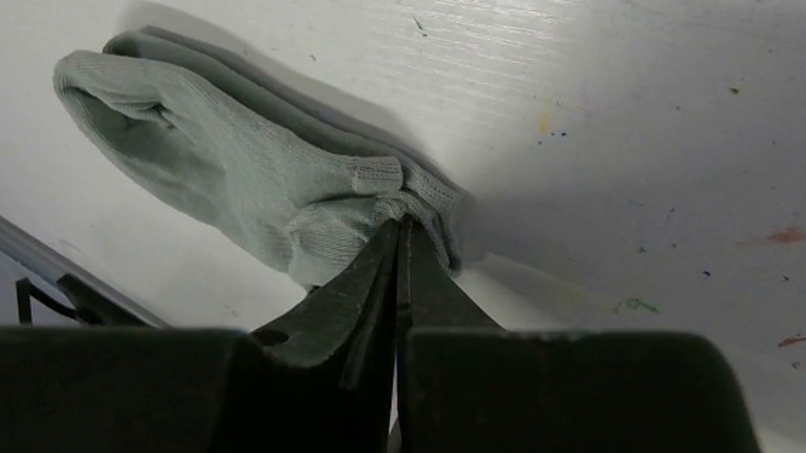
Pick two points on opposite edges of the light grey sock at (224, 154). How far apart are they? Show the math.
Real size ≈ 13.4 cm
Edge pixels: (55, 70), (457, 270)
Size in the image = √((457 − 55)² + (270 − 70)²) = 449 px
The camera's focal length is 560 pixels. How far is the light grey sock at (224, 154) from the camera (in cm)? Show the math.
Depth = focal length × real size / size in the image = 560 × 13.4 / 449 = 16.7 cm
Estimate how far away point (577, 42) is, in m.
0.098
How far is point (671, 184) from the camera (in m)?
0.105
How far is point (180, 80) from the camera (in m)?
0.153
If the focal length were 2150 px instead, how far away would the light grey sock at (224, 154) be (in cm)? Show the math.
Depth = focal length × real size / size in the image = 2150 × 13.4 / 449 = 64.2 cm
